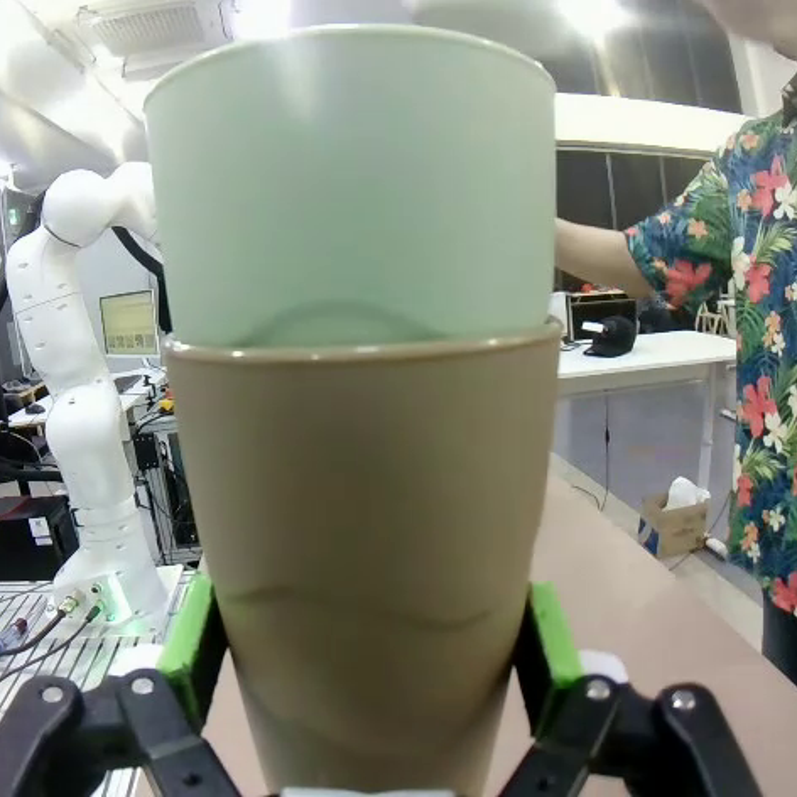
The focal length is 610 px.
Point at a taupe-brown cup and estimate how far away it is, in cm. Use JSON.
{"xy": [367, 480], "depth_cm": 8.9}
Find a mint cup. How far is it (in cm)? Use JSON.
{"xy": [355, 176], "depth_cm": 7.8}
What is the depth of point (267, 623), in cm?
10.6
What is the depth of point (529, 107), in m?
0.088
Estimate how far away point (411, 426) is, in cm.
9.2
